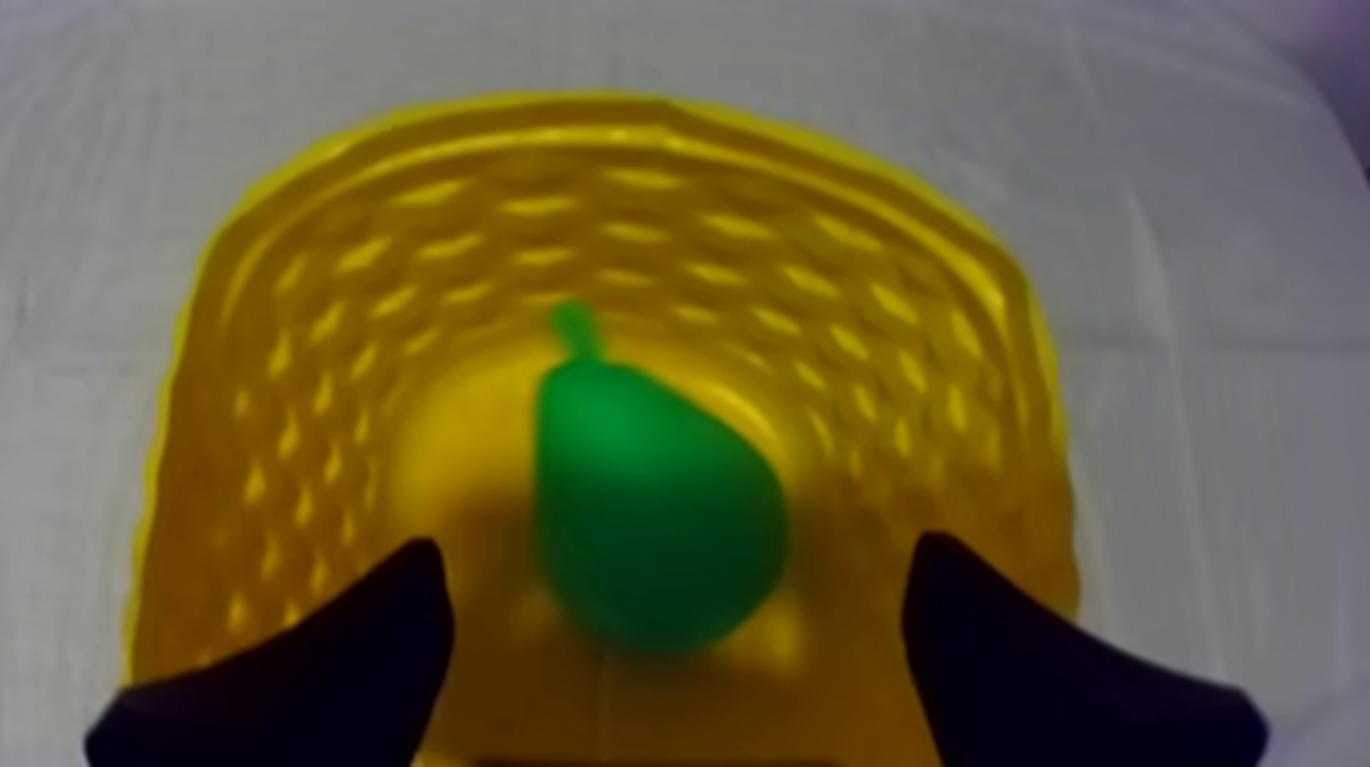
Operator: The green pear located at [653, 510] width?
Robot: About 3.3 inches, judging by the image.
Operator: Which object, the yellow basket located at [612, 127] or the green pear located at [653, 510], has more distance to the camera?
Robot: It's the green pear.
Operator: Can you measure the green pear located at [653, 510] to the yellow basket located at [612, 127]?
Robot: Estimated: 4.3 inches.
